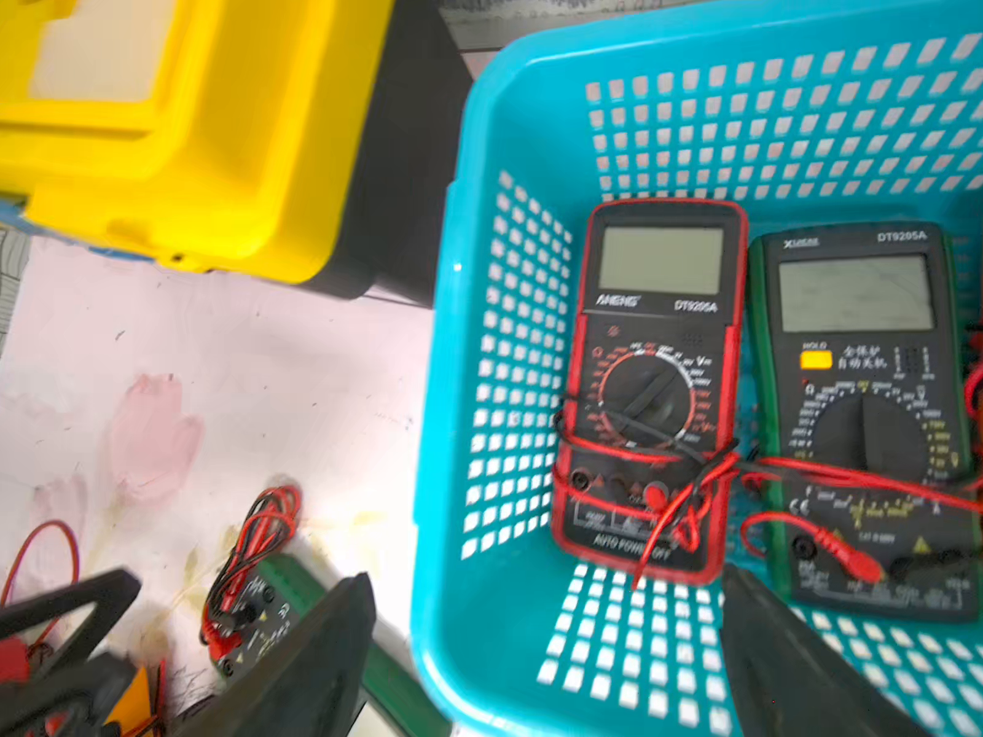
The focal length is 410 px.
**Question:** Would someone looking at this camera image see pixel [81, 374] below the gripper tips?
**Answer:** no

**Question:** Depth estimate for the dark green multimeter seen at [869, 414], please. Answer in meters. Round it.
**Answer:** 0.18 metres

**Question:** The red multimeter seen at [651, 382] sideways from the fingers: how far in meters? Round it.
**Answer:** 0.06 metres right

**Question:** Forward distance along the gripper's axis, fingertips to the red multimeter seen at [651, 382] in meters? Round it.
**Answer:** 0.12 metres

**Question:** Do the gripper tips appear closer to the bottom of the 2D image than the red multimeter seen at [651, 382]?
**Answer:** yes

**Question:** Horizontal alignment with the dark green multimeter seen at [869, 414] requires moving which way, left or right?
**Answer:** right

